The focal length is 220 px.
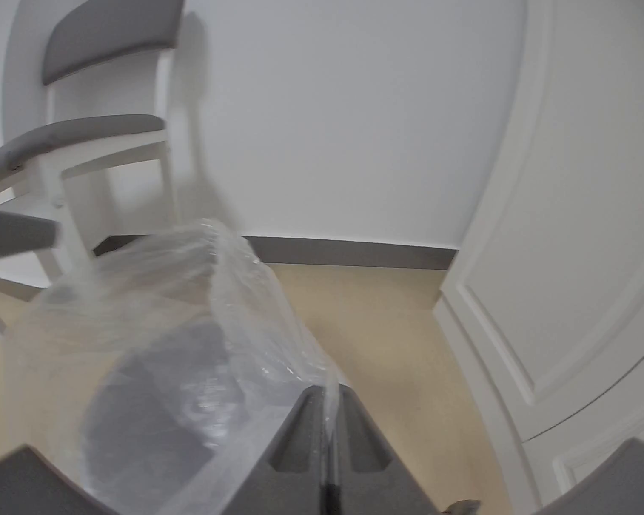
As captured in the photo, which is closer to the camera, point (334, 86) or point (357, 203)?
point (334, 86)

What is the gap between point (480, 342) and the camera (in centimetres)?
36.2

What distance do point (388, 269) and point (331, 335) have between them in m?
0.348

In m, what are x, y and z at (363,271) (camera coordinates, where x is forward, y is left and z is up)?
(0.708, -0.136, -0.044)

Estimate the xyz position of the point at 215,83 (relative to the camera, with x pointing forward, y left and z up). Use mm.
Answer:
(412, 248, 410)

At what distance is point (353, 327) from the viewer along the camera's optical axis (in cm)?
51.2

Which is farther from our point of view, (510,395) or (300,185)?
(300,185)

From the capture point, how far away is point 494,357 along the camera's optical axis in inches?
12.47

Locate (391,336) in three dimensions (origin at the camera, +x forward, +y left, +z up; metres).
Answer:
(0.498, -0.170, -0.190)

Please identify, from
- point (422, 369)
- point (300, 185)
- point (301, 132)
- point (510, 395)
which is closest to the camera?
point (510, 395)

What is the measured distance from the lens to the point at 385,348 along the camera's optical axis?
467 millimetres

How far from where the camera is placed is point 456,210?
24.76 inches

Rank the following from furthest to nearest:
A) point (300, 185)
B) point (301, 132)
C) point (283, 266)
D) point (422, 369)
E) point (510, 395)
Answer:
1. point (283, 266)
2. point (300, 185)
3. point (301, 132)
4. point (422, 369)
5. point (510, 395)

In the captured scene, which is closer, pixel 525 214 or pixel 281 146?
pixel 525 214

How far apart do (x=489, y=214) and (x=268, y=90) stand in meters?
0.548

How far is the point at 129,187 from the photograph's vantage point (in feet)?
1.668

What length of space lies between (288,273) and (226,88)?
522 millimetres

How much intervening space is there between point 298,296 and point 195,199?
0.404 metres

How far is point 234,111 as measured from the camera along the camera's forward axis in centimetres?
45.5

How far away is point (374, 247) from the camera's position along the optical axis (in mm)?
688

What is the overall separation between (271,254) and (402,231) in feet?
1.357

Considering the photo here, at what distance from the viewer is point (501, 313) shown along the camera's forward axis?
32.3 centimetres

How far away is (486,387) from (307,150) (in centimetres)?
66.5
